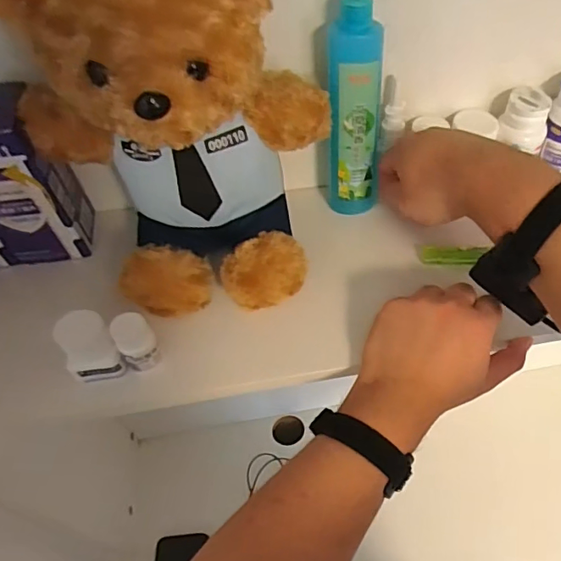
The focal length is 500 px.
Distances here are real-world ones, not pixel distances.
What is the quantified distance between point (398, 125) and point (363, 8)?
11.0 centimetres

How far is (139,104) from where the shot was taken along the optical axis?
32.6 cm

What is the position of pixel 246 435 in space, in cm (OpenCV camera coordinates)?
(-6.3, 31.0, 97.7)

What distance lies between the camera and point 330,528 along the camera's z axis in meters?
0.29

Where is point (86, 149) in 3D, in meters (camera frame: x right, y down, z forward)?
(-0.137, -0.091, 0.418)

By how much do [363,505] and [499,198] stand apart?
0.23 m

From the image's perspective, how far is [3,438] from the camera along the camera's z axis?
50.3cm

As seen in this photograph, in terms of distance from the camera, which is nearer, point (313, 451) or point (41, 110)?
point (313, 451)

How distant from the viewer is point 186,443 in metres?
0.92

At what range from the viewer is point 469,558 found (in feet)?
2.21

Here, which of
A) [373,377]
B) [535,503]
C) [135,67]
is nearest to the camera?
[135,67]

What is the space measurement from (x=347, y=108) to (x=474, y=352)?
0.739 feet

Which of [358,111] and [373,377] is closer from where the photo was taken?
[373,377]

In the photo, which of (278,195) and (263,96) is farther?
(278,195)

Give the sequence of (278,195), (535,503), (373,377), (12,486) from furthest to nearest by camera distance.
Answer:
(535,503), (12,486), (278,195), (373,377)

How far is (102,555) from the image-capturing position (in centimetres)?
70.9

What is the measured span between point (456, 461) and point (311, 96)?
585 mm

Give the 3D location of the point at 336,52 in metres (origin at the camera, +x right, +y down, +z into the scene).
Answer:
(0.047, -0.171, 0.410)

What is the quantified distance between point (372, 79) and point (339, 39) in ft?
0.12

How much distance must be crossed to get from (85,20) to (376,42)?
200 mm

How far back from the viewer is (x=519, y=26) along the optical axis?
0.47m

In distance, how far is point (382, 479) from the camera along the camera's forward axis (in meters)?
0.32

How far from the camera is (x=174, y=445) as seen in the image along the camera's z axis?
0.90 metres
